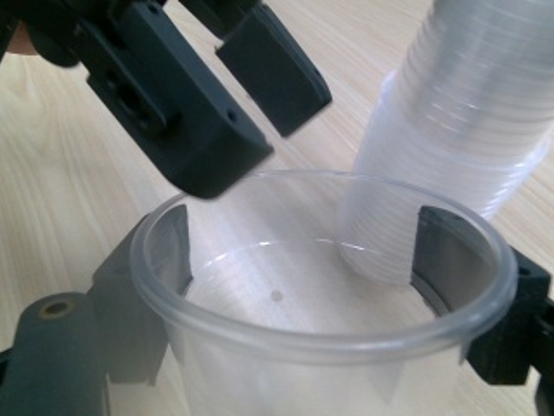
Identify whichever of the wooden table @ (14, 200) and the point at (116, 52) lies farther from the camera. Return JSON.
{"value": "wooden table @ (14, 200)"}
